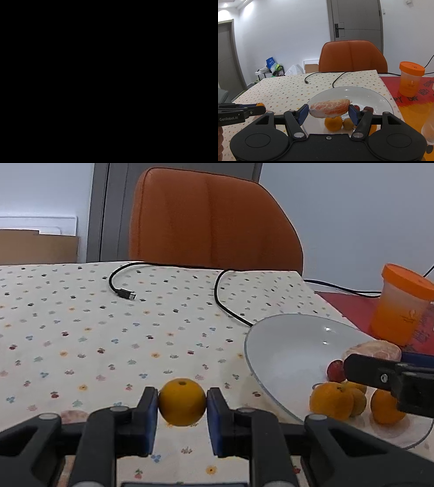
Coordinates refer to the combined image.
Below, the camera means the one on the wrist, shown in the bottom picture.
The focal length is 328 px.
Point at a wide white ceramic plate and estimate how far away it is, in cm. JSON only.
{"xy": [280, 350], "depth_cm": 33.9}
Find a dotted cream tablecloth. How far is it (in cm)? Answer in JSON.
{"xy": [12, 340], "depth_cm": 30.2}
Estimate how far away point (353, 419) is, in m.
0.271
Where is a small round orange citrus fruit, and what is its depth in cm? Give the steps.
Pixel: (181, 402)
Endpoints: (181, 377), (181, 427)
Apparent span = 427 − 377 = 50 px
True span ≈ 2.3 cm
Distance from the camera = focal length × true span / apparent span = 328 × 2.3 / 50 = 15.1 cm
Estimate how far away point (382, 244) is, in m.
0.957
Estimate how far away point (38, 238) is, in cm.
149.9
